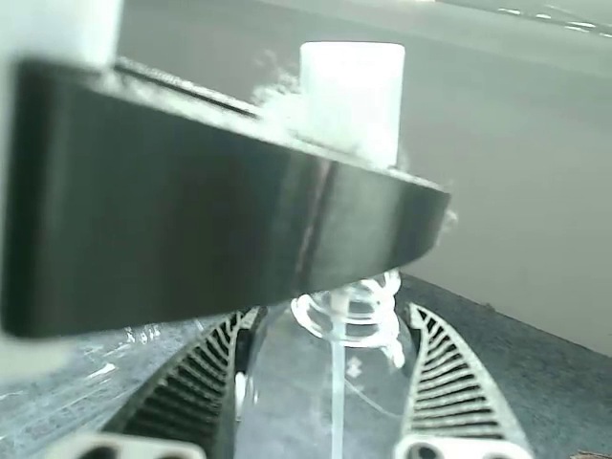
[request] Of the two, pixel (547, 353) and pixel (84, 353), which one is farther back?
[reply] Pixel (547, 353).
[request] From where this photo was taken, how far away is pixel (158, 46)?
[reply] 0.569 meters.
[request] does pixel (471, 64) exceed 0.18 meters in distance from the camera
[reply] Yep.
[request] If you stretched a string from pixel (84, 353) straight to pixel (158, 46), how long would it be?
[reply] 0.431 meters.
